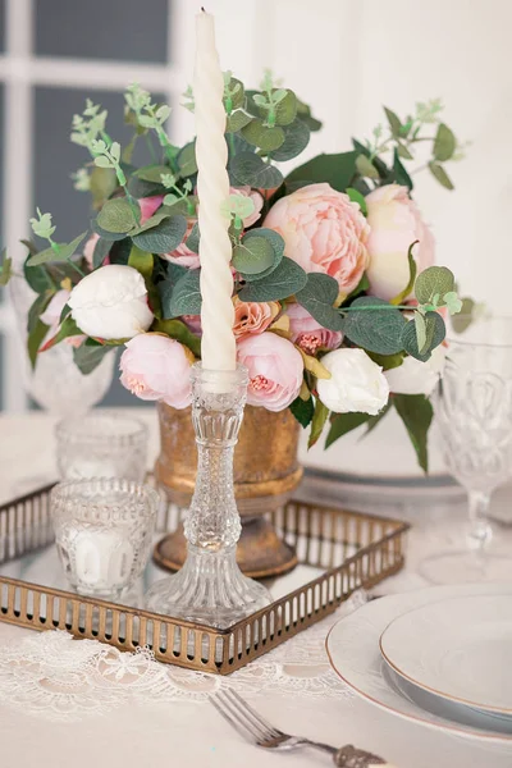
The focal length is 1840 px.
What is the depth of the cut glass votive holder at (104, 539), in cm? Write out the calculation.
Opposite edges: (106, 478), (106, 599)
Real size ≈ 8.1 cm
Apparent size = 599 - 478 = 121 px
Depth = focal length * real size / apparent size = 1840 * 8.1 / 121 = 123.2 cm
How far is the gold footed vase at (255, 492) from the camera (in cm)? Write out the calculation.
Opposite edges: (249, 405), (249, 577)
Real size ≈ 12.2 cm
Apparent size = 577 - 405 = 172 px
Depth = focal length * real size / apparent size = 1840 * 12.2 / 172 = 130.5 cm
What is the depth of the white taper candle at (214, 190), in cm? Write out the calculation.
Opposite edges: (207, 13), (218, 372)
Real size ≈ 22.1 cm
Apparent size = sqrt((218 - 207)^2 + (372 - 13)^2) = 359 px
Depth = focal length * real size / apparent size = 1840 * 22.1 / 359 = 113.3 cm
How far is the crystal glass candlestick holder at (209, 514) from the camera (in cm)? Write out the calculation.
Opposite edges: (242, 368), (188, 621)
Real size ≈ 16.7 cm
Apparent size = sqrt((242 - 188)^2 + (621 - 368)^2) = 259 px
Depth = focal length * real size / apparent size = 1840 * 16.7 / 259 = 118.6 cm
